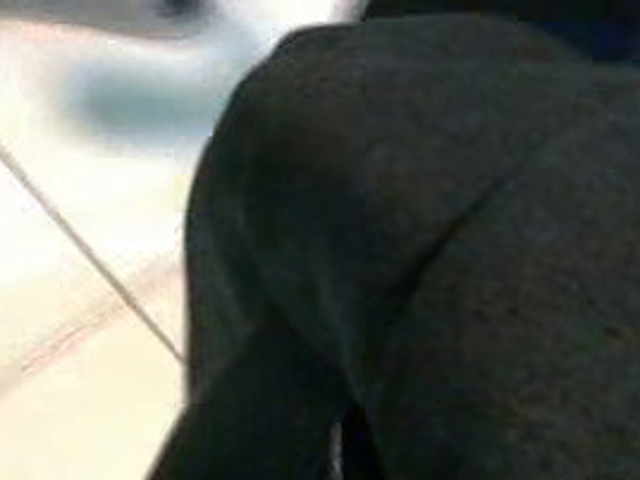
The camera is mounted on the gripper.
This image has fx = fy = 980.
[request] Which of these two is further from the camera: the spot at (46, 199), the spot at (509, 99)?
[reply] The spot at (46, 199)
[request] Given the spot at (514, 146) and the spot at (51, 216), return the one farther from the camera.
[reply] The spot at (51, 216)
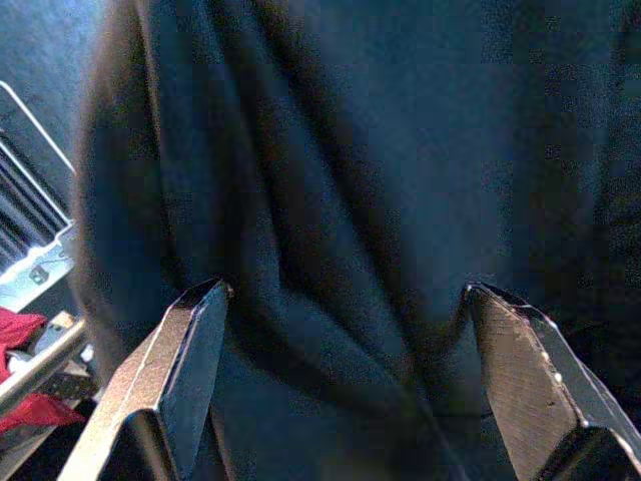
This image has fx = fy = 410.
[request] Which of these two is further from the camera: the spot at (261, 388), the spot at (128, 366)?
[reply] The spot at (261, 388)
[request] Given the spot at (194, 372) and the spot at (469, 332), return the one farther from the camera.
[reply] The spot at (469, 332)
